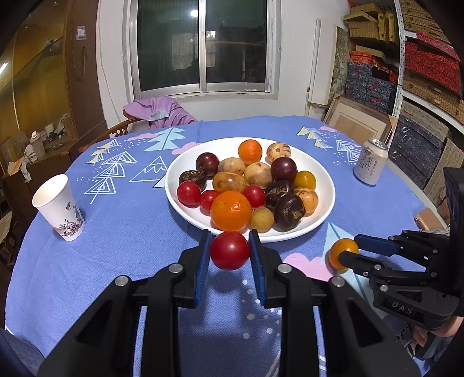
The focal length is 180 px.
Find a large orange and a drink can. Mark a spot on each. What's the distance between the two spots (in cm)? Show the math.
Large orange: pixel (231, 210), depth: about 18.5 cm
Drink can: pixel (369, 166), depth: about 27.9 cm
Gap across the image: about 29.4 cm
Depth gap = 27.9 - 18.5 = 9.4 cm
Distance = sqrt(gap across the image^2 + depth gap^2) = sqrt(29.4^2 + 9.4^2) = 30.9 cm
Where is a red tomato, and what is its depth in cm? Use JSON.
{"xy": [229, 248], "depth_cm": 10.8}
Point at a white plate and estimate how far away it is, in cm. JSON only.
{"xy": [224, 148], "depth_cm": 35.0}
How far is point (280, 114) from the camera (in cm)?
137.1
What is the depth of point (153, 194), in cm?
27.6
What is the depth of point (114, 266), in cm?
17.0
